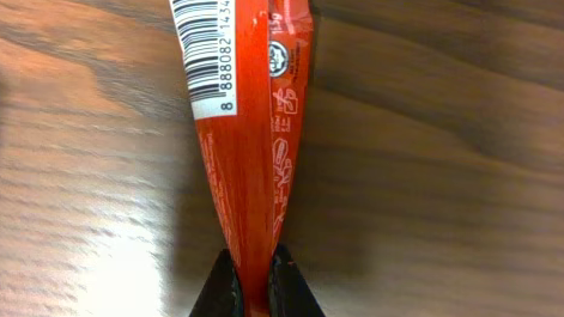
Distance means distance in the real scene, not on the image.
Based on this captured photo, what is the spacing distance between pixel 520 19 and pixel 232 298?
0.306 ft

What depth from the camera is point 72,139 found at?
0.095 m

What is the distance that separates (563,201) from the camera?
4.12 inches

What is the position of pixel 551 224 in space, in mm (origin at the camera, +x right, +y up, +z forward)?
(68, -17, 105)

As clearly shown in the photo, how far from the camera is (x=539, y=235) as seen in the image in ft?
0.347

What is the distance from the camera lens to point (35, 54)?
0.092 m

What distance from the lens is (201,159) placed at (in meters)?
0.098

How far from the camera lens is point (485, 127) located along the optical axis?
0.101 metres

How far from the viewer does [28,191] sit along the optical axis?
97mm

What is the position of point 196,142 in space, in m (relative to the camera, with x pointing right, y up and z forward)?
(-0.022, 0.004, 0.097)

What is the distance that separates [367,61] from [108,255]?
0.083 m

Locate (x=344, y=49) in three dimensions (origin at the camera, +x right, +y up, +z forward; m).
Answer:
(0.015, 0.027, 0.096)

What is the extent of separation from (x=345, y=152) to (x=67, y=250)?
0.077 meters

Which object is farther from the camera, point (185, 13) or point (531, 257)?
point (531, 257)

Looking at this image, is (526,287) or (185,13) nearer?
(185,13)

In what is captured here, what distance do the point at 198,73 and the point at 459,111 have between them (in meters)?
0.065

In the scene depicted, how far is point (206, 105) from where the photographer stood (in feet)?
0.287

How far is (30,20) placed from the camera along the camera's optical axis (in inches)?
3.57

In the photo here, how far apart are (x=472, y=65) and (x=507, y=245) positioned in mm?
47

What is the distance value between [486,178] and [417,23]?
0.043 m
